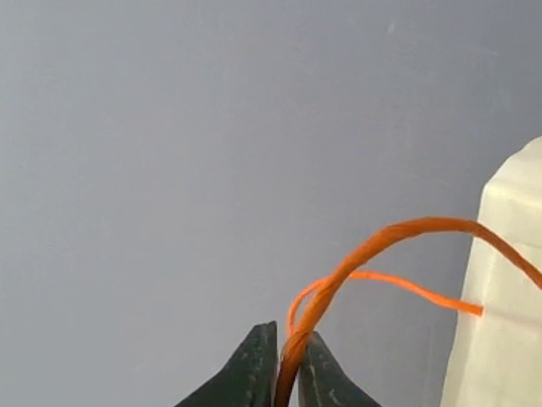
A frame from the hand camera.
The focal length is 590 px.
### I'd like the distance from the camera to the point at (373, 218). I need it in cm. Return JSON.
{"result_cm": 46}

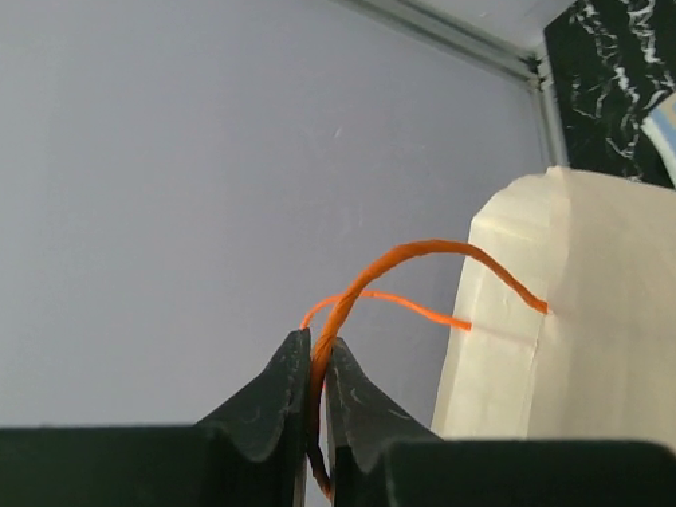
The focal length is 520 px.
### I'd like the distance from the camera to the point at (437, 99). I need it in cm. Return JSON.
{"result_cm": 65}

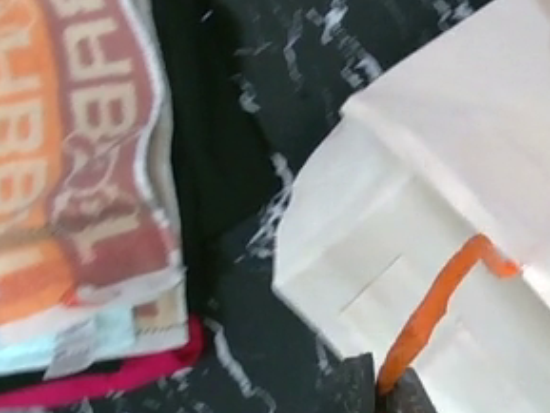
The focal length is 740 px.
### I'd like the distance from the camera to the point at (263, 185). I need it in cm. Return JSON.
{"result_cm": 50}

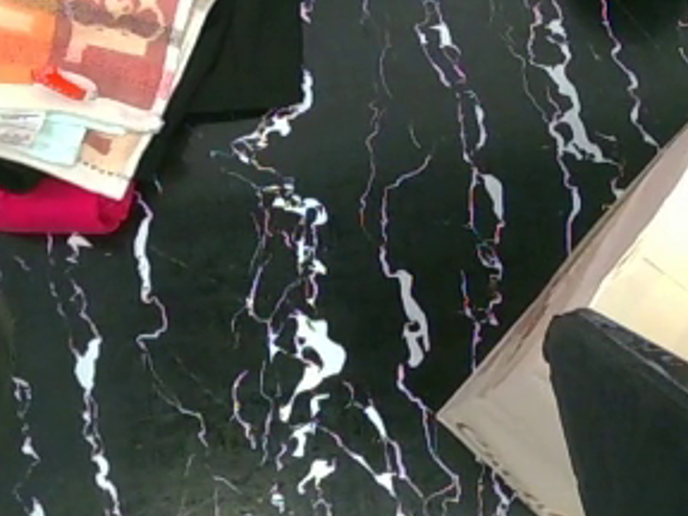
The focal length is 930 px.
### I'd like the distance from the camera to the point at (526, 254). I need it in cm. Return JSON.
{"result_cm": 51}

